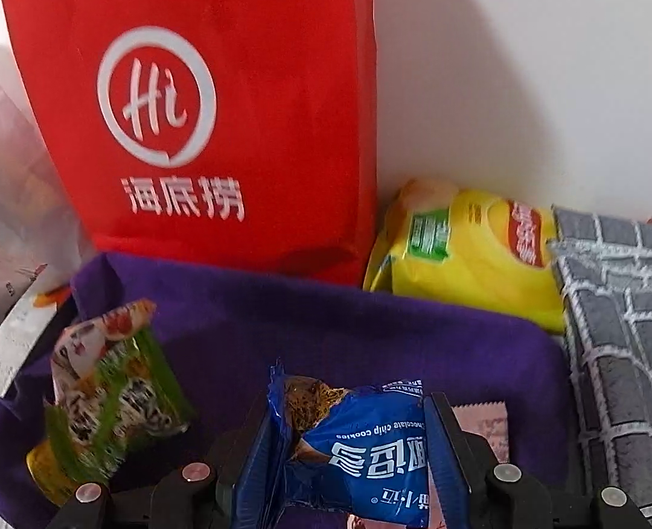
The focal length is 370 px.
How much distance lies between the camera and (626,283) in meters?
0.195

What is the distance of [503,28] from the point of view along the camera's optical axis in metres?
0.200

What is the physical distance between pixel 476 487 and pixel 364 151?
168 mm

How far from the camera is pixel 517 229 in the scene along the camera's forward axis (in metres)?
0.240

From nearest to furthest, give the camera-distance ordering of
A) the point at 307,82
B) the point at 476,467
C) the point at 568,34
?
the point at 476,467
the point at 307,82
the point at 568,34

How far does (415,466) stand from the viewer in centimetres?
9.2

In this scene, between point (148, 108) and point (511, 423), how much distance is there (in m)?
0.259

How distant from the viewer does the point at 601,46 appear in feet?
0.593

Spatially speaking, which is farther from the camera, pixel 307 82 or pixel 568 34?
pixel 568 34

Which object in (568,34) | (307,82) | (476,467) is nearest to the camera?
(476,467)

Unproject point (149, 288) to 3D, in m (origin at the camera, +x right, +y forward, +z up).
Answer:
(-0.134, 0.259, -0.015)

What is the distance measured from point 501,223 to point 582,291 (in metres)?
0.085

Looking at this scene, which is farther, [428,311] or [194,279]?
[194,279]

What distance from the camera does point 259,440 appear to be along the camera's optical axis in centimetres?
8.9

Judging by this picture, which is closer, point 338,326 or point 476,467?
point 476,467

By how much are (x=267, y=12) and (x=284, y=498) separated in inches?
7.00

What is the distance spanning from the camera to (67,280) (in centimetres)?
29.2

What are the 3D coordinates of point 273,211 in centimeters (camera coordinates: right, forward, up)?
(-2.9, 20.4, 3.0)

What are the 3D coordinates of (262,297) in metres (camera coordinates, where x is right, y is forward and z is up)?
(-0.041, 0.236, -0.021)

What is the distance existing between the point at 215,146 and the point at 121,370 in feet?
0.396

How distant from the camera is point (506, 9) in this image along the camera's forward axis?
19.0cm

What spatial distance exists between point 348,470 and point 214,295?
178 mm

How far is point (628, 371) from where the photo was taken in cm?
13.7
